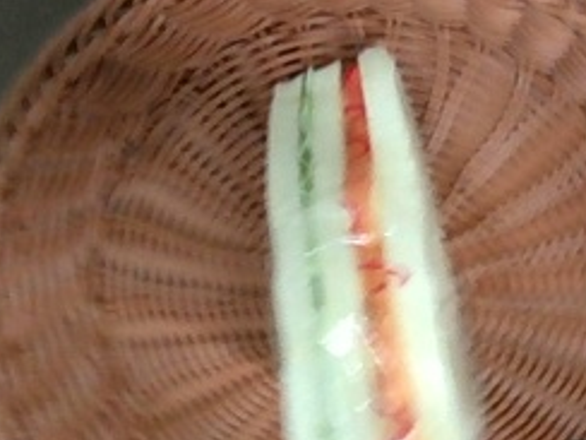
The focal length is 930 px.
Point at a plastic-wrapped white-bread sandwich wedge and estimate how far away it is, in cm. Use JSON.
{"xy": [383, 421], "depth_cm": 27.6}
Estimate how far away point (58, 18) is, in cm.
34.7
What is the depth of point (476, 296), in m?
0.35
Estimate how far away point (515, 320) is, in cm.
35.4
